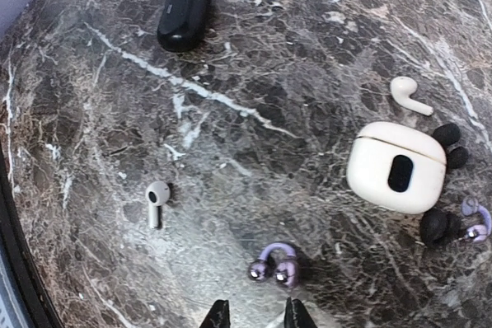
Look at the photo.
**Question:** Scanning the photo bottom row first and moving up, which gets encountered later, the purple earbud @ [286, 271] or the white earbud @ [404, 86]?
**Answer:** The white earbud.

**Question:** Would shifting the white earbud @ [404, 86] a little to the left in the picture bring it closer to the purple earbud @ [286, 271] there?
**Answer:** Yes.

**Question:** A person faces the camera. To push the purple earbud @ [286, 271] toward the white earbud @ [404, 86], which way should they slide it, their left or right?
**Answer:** Left.

